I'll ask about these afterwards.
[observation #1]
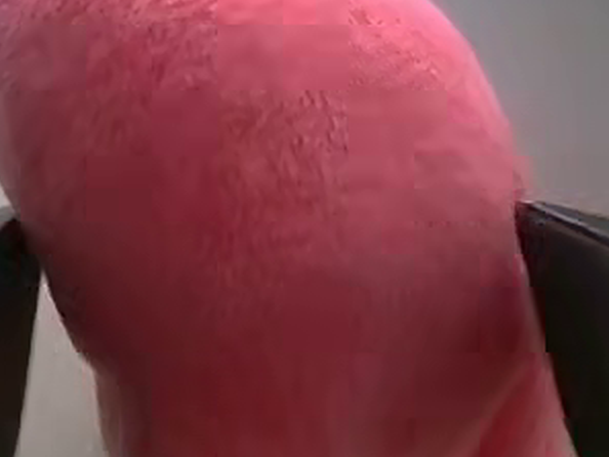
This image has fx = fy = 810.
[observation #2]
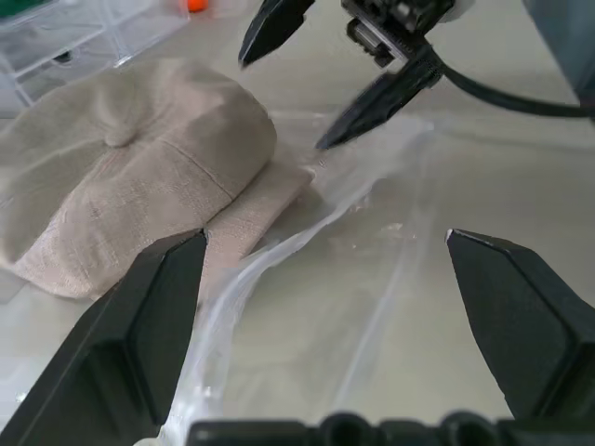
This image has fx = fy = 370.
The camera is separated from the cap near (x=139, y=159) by 202 millimetres.
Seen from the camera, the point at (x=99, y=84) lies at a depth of 260 millimetres.
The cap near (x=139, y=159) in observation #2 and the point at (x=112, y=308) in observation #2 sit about 156 millimetres from each other.
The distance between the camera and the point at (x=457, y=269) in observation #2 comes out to 98 millimetres.
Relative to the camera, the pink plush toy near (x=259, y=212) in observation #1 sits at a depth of 81 millimetres.
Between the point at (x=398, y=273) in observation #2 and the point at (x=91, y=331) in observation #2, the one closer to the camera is the point at (x=91, y=331) in observation #2.
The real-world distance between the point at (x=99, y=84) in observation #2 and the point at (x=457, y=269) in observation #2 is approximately 271 millimetres.
